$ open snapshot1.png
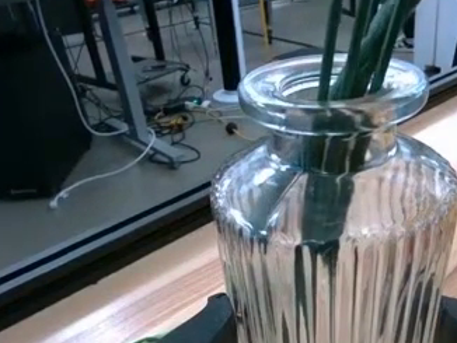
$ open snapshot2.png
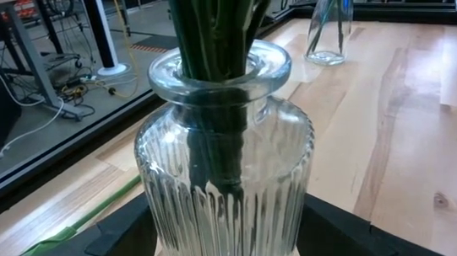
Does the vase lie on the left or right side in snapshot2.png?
Right
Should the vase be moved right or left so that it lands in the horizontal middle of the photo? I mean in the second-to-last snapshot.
Left
